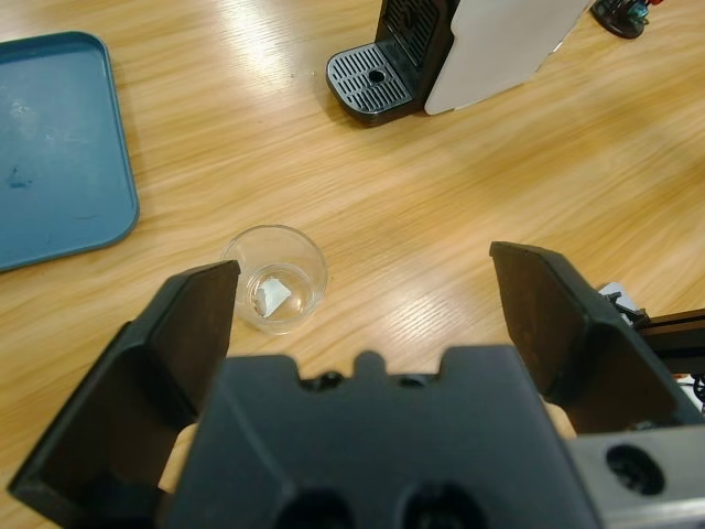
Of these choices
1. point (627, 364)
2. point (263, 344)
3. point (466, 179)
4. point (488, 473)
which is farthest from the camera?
point (466, 179)

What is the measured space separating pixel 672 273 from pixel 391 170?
37.5 cm

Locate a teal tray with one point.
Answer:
(55, 144)

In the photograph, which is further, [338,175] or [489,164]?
[489,164]

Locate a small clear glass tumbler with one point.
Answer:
(277, 279)

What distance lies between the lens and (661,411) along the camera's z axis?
6.1 cm

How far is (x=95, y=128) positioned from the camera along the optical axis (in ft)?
1.00

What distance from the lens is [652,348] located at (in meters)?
0.29

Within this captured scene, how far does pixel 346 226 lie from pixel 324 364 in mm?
138

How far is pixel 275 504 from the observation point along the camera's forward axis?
1.62 inches

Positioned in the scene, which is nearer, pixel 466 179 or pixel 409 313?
pixel 409 313

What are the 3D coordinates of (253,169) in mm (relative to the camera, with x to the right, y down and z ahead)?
(-107, -117, 329)

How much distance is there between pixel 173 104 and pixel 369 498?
1.327 feet

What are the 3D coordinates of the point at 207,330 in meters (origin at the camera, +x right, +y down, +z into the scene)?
(-0.047, 0.014, 0.100)

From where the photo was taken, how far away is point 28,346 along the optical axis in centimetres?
25.3

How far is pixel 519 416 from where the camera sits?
49 millimetres

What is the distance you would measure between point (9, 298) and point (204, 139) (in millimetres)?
215

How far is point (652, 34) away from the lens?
0.53 metres

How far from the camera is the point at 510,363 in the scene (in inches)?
2.22
